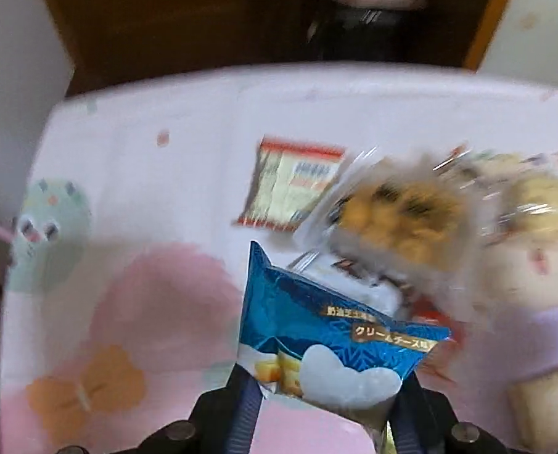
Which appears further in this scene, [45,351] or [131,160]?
[131,160]

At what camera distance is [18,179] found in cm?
97.5

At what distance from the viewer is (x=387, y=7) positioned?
85.7cm

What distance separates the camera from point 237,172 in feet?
1.035

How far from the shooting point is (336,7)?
2.861ft

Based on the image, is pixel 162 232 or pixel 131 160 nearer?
pixel 162 232

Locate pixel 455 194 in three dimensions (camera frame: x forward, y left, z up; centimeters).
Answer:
(24.2, -12.1, 2.4)

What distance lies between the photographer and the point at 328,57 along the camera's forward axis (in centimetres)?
103.4

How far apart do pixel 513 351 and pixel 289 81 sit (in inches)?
12.62

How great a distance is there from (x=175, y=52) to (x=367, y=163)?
1.356 metres

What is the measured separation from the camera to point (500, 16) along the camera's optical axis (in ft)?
2.059

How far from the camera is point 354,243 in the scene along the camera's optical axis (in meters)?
0.240

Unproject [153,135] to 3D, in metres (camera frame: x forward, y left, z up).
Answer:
(0.339, 0.119, 0.088)

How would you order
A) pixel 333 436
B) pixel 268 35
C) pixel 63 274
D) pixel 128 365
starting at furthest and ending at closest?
pixel 268 35
pixel 63 274
pixel 128 365
pixel 333 436

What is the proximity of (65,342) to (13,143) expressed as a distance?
1016 millimetres

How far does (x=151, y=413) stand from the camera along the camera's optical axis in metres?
0.229

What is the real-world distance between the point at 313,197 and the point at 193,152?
0.377 feet

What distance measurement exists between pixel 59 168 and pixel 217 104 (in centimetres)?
17.0

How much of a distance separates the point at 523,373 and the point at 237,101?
0.345 m

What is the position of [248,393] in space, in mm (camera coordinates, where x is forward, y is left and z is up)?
(92, 9, -43)

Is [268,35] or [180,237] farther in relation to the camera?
[268,35]

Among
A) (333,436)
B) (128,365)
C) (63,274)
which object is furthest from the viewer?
(63,274)

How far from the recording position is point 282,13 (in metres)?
1.240
